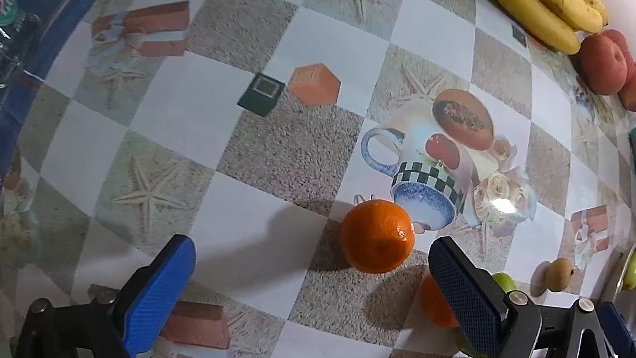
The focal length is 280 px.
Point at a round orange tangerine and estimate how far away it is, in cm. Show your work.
Location: (376, 236)
Opposite edges: (359, 271), (393, 202)
Apparent size = √((393 - 359)² + (271 - 202)²) = 77 px
True size ≈ 3.5 cm
Depth = focal length · true size / apparent size = 280 · 3.5 / 77 = 12.7 cm
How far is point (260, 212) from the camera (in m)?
0.14
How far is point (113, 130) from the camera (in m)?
0.15
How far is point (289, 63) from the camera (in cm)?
16.5
